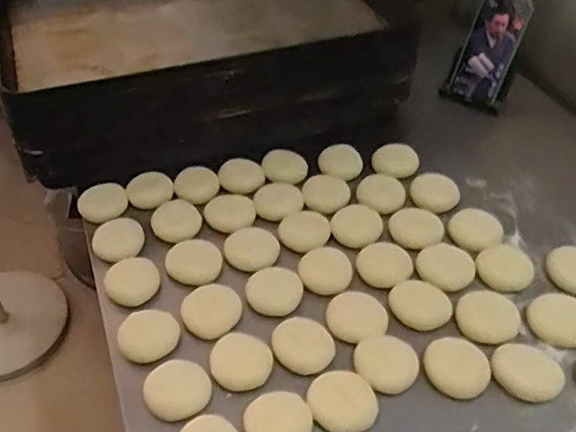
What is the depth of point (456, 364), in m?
0.627
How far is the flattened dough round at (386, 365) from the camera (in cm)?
63.5
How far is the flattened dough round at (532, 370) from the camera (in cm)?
62.3
